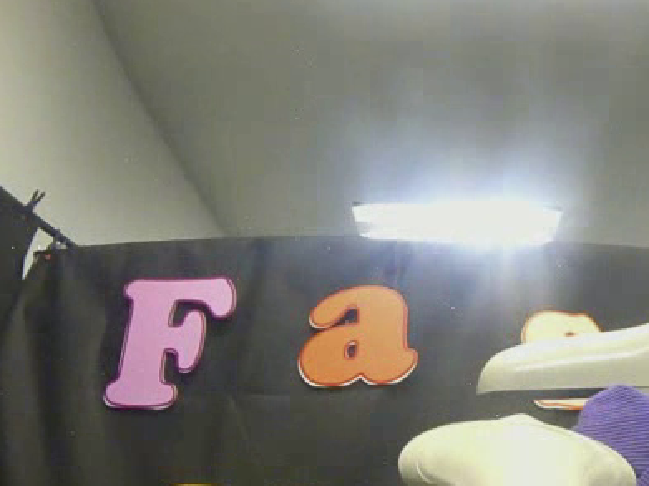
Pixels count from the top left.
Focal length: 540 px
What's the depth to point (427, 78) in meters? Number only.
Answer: 2.41
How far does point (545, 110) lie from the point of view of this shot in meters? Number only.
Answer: 2.45
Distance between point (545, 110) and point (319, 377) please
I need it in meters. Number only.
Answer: 2.03
